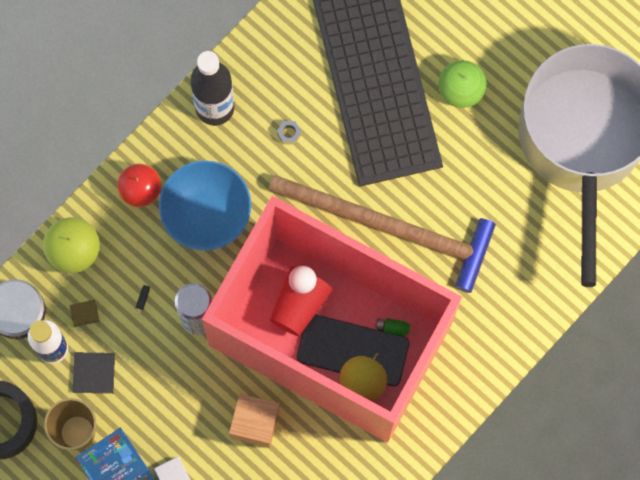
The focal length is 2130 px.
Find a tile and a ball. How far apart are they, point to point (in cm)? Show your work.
Tile: pixel (93, 372), depth ≈ 313.1 cm
Ball: pixel (302, 279), depth ≈ 305.5 cm
Difference across the image ≈ 33.7 cm
Depth difference = 313.1 - 305.5 = 7.6 cm
Distance = √(difference across the image² + depth difference²) = √(33.7² + 7.6²) = 34.5 cm
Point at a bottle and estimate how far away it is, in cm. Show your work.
Position in the image: (47, 341)
Edge pixels: (34, 350), (60, 332)
Apparent span = √((60 - 34)² + (350 - 332)²) = 32 px
Actual span ≈ 4.5 cm
Distance = focal length × actual span / apparent span = 2130 × 4.5 / 32 = 299.5 cm
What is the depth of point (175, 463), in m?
3.089
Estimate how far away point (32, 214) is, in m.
4.114
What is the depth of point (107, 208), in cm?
319.0
